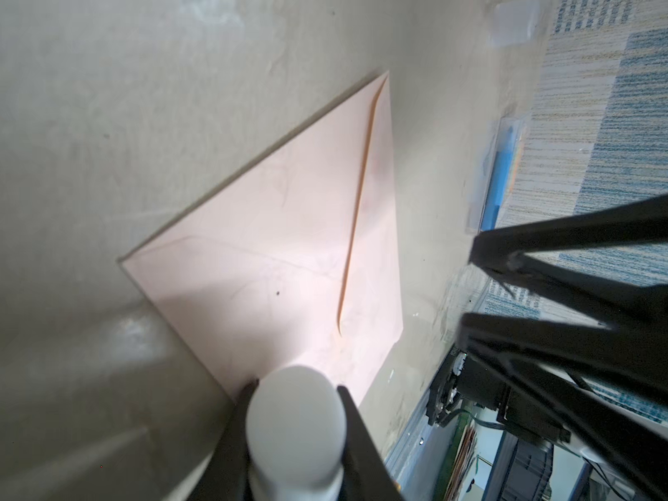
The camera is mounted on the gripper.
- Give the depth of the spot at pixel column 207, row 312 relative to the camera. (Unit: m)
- 0.073 metres or so.
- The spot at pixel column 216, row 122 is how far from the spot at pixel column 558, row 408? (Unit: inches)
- Estimated: 4.8 inches.
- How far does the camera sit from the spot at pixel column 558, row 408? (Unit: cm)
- 9.6 centimetres, roughly.
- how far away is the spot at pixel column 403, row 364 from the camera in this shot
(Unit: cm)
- Close to 25.2 centimetres.
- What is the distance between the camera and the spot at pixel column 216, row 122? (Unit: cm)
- About 6.2 centimetres from the camera.
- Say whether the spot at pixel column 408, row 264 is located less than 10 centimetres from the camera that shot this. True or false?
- false
